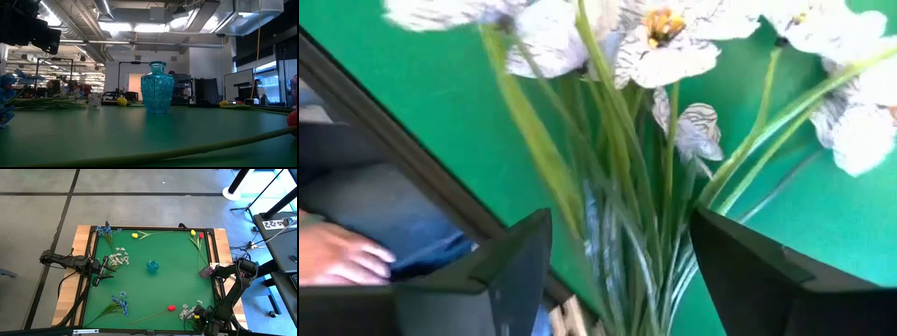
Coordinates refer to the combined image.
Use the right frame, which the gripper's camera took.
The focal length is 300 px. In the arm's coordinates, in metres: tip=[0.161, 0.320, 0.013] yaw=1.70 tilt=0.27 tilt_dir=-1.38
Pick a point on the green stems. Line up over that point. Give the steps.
Green stems: at (626, 187)
Where the gripper would land: (628, 211)
Gap right in the picture ≈ -0.002 m
Gap up in the picture ≈ 0.010 m
Picture right, in the arm's axes = (cos(yaw), sin(yaw)) = (cos(1.70), sin(1.70)) = (-0.129, 0.992)
Picture up, in the arm's axes = (-sin(yaw), cos(yaw)) = (-0.992, -0.129)
Move = gap right · picture right + gap up · picture up = -0.002 · (-0.129, 0.992) + 0.010 · (-0.992, -0.129) = (-0.010, -0.003) m
Target = tip + move = (0.161, 0.320) + (-0.010, -0.003) = (0.151, 0.317) m
Length of the move = √((-0.010)² + (-0.003)²) = 0.010 m
Already lined up (within 0.02 m)? 0.010 < 0.02, so yes
